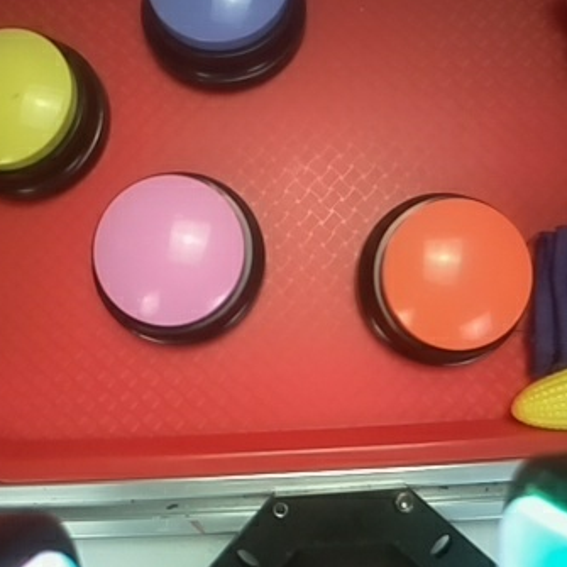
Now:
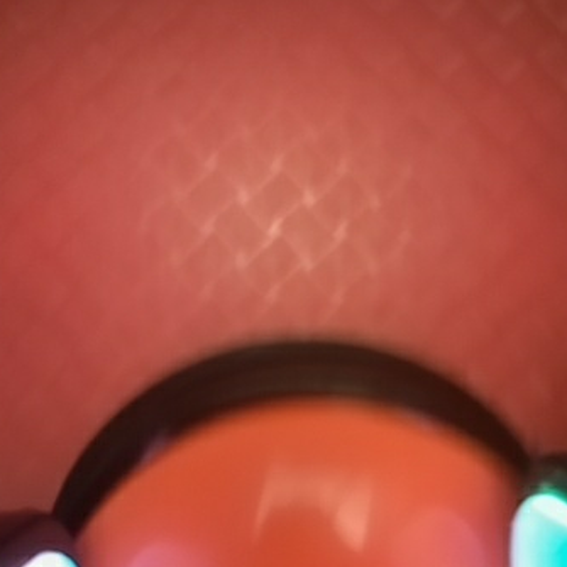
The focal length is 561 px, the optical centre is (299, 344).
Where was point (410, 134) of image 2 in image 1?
[459, 129]
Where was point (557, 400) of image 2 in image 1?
[519, 217]
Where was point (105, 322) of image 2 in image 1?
[360, 200]
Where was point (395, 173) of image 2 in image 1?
[455, 142]
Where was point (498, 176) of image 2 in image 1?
[491, 141]
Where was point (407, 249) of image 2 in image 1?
[461, 168]
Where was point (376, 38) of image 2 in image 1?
[444, 96]
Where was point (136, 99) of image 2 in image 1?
[363, 123]
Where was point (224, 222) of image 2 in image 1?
[398, 163]
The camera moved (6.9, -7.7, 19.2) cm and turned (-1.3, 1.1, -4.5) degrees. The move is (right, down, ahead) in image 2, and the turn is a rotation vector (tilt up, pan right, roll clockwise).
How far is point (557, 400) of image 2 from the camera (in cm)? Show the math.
Match in image 1: (519, 217)
Lens distortion: small
With the camera's turn undone = (519, 217) rotated by (1.3, -1.1, 4.5) degrees = (517, 222)
Parallax in y = 222 − 400 = -178 px
Pixels from centre = 222 − 344 = -122 px
Depth = (focal length × move down − pixels from centre × move ahead) ÷ parallax = (561 × (-7.7) − (-122) × 19.2) ÷ (-178) = (-4319.7 − (-2342.4)) ÷ (-178) = -1977.3 ÷ (-178) = 11.1 cm
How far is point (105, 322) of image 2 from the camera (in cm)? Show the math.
Match in image 1: (360, 200)
Lens distortion: small
With the camera's turn undone = (360, 200) rotated by (1.3, -1.1, 4.5) degrees = (361, 192)
Parallax in x = 361 − 105 = 256 px
Pixels from centre = 361 − 299 = 62 px
Depth = (focal length × move right − pixels from centre × move ahead) ÷ parallax = (561 × 6.9 − 62 × 19.2) ÷ 256 = (3870.9 − 1190.4) ÷ 256 = 2680.5 ÷ 256 = 10.5 cm
